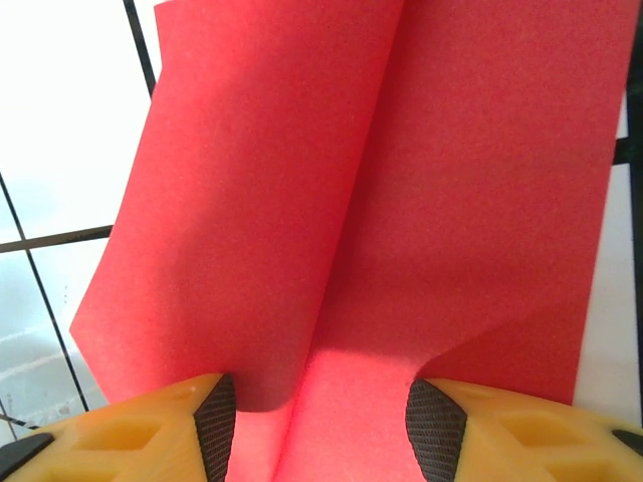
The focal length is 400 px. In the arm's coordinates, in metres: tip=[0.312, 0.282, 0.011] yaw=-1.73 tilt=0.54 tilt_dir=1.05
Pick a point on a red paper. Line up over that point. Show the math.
Red paper: at (460, 280)
Where the gripper would land: (334, 386)
Error right in the image ≈ 0.026 m
Error up in the image ≈ 0.031 m
Image right, in the arm's axes = (cos(yaw), sin(yaw)) = (cos(-1.73), sin(-1.73)) = (-0.159, -0.987)
Image up, in the arm's axes = (-sin(yaw), cos(yaw)) = (0.987, -0.159)
Move = error right × image right + error up × image up = 0.026 × (-0.159, -0.987) + 0.031 × (0.987, -0.159) = (0.026, -0.031) m
Goal = tip + move = (0.312, 0.282) + (0.026, -0.031) = (0.338, 0.251) m
Distance to move = √(0.026² + (-0.031)²) = 0.040 m
Already lined up (within 0.02 m)? 0.040 ≥ 0.02, so no
